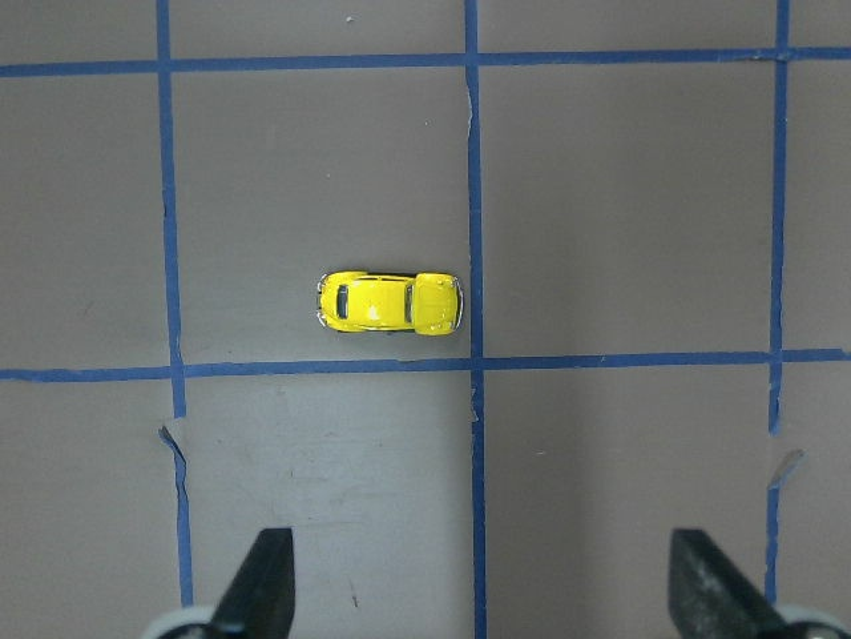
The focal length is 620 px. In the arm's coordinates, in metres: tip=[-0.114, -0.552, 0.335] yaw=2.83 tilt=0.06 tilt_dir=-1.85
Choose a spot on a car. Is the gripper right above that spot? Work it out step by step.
Car: at (388, 302)
Going straight down, the gripper lands at: (445, 371)
Offset right in the image: about -0.044 m
Offset up in the image: about 0.057 m
Image right, in the arm's axes = (cos(yaw), sin(yaw)) = (cos(2.83), sin(2.83)) = (-0.952, 0.307)
Image up, in the arm's axes = (-sin(yaw), cos(yaw)) = (-0.307, -0.952)
Move = offset right * image right + offset up * image up = -0.044 * (-0.952, 0.307) + 0.057 * (-0.307, -0.952) = (0.024, -0.068) m
Goal = tip + move = (-0.114, -0.552) + (0.024, -0.068) = (-0.090, -0.620) m
Length of the move = sqrt(0.024^2 + (-0.068)^2) = 0.072 m
Lined up (within 0.02 m)? 0.072 >= 0.02, so no
